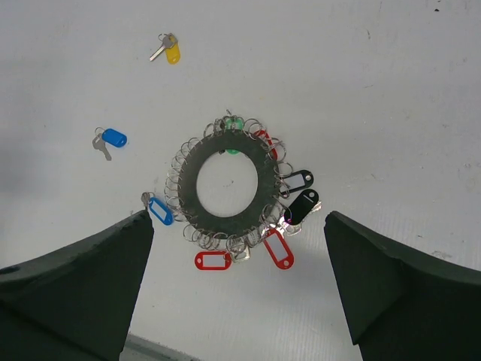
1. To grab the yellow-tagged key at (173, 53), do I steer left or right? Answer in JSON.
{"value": "left"}
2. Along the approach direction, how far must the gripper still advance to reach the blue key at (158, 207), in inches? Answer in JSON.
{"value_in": 5.6}
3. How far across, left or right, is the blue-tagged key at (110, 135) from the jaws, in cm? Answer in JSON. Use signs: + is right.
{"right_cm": -19.9}
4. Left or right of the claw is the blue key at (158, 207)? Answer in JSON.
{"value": "left"}
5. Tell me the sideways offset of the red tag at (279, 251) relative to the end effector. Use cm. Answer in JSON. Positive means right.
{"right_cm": 4.5}
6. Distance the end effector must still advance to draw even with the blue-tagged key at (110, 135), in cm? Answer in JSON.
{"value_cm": 25.6}
